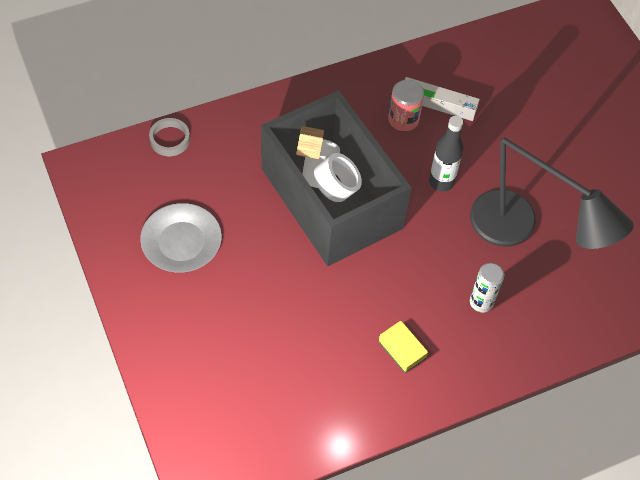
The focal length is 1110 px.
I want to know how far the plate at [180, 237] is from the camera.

2.47 m

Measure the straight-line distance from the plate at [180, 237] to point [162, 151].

0.23 m

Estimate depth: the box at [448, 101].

2.65 m

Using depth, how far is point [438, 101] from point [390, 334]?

0.63 m

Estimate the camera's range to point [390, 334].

2.34 m

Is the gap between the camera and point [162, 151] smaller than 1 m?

No

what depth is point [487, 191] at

2.55 m

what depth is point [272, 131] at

2.45 m

